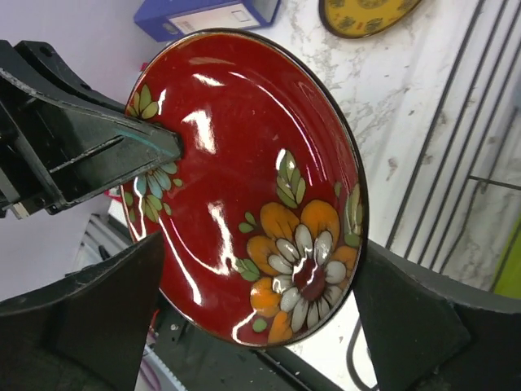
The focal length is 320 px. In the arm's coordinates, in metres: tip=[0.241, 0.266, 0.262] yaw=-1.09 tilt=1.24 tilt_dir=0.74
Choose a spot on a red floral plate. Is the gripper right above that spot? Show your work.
Red floral plate: at (259, 212)
Spot straight below the gripper: (271, 243)
Gap right in the image: about -0.003 m
Gap up in the image: about 0.015 m
Image right, in the arm's axes = (cos(yaw), sin(yaw)) = (cos(-1.09), sin(-1.09)) = (0.462, -0.887)
Image up, in the arm's axes = (-sin(yaw), cos(yaw)) = (0.887, 0.462)
Move = gap right * image right + gap up * image up = -0.003 * (0.462, -0.887) + 0.015 * (0.887, 0.462) = (0.012, 0.010) m
New position = tip + move = (0.241, 0.266) + (0.012, 0.010) = (0.253, 0.276) m
Distance to move = sqrt(0.012^2 + 0.010^2) = 0.016 m
Lined up (within 0.02 m)? 0.016 < 0.02, so yes
